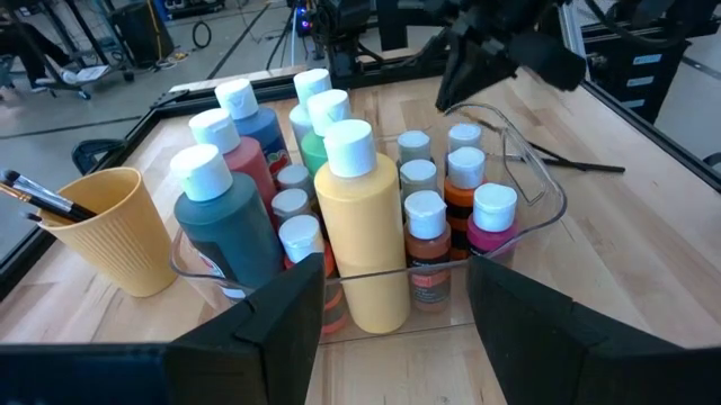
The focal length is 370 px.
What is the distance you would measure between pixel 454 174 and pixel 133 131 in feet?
1.93

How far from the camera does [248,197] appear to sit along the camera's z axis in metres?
0.21

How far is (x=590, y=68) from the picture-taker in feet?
2.18

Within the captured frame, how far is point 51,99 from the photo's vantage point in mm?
3531

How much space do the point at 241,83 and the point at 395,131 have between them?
0.947 ft

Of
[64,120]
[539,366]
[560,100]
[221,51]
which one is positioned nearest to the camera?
[539,366]

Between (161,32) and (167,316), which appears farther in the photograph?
(161,32)

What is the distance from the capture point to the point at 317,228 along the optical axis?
0.24 metres

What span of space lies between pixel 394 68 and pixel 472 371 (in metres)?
0.55

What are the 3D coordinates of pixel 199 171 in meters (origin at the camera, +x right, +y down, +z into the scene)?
(-0.088, -0.019, 0.196)

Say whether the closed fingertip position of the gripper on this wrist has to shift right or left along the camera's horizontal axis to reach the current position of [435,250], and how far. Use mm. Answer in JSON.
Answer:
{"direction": "right", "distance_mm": 38}

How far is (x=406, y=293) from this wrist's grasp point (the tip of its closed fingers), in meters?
0.15

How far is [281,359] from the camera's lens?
0.225 feet

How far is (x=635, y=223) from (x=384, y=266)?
0.854 feet

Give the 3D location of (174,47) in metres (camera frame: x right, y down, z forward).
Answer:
(-2.152, -1.795, 4.101)

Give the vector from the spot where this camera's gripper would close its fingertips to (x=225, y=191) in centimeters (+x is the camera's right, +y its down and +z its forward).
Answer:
(-9.0, -2.7, 10.1)

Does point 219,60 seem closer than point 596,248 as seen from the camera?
No

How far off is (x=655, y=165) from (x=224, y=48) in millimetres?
4354

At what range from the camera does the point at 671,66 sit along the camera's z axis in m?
0.66

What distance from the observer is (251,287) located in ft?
0.78

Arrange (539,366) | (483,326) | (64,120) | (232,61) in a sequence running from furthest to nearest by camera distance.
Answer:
1. (232,61)
2. (64,120)
3. (483,326)
4. (539,366)

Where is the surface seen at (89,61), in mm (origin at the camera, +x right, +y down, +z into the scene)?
(-2774, -1465, 3649)

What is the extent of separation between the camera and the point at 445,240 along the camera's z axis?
247 millimetres

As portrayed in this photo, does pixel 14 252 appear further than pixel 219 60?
No

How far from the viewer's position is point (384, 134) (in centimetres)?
52.5

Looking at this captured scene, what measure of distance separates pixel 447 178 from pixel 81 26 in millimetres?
4567

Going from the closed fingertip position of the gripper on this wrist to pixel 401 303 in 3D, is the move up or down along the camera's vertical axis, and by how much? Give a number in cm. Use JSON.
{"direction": "down", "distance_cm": 4.9}
